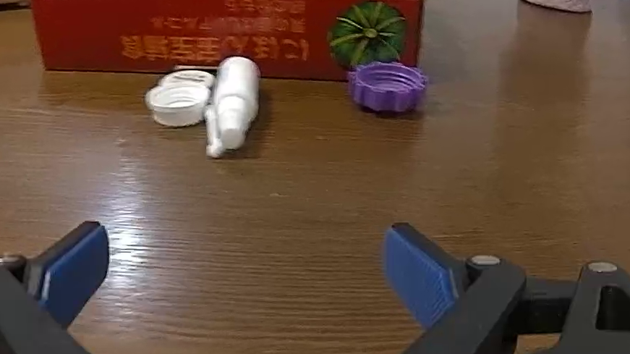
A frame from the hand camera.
[request] What width must the gripper clear to close on the purple cap?
[reply] 5.3cm
